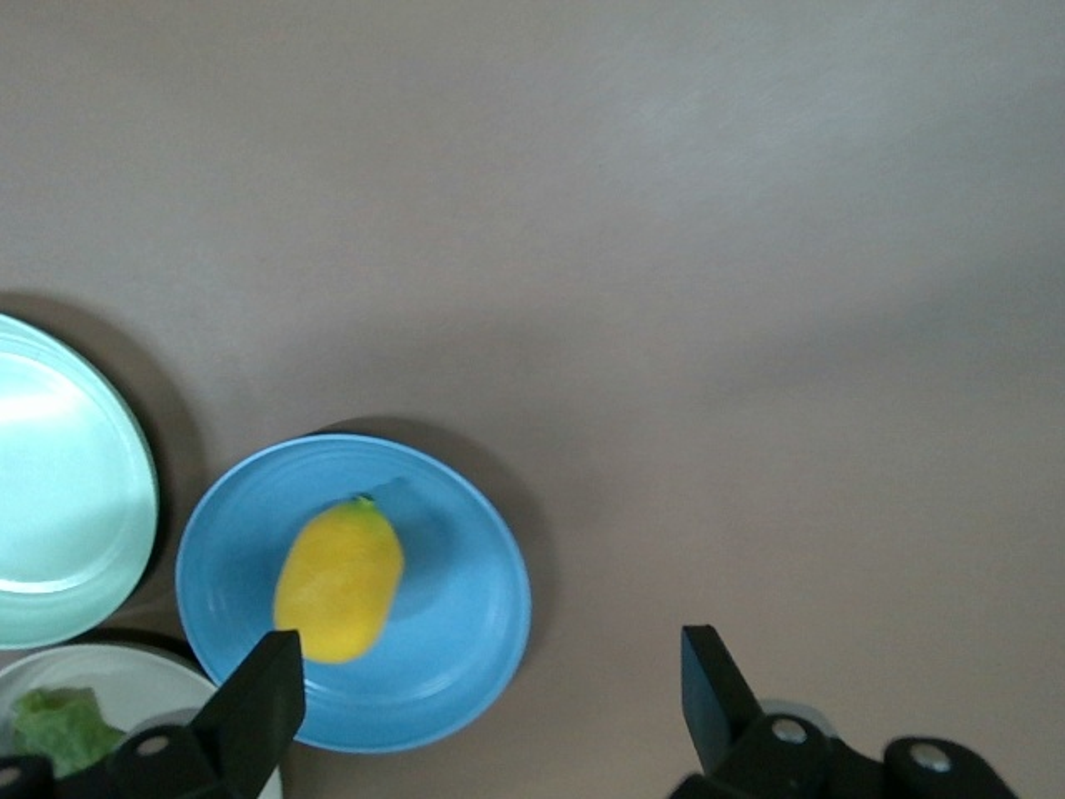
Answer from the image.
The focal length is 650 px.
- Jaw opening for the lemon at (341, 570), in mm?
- ~57 mm
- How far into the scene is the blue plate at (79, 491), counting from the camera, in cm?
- ~35.7 cm
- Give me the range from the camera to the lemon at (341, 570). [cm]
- ~31.2 cm
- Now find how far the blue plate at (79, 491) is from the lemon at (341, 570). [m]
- ~0.171 m
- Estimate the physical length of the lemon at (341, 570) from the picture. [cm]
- ~8.3 cm
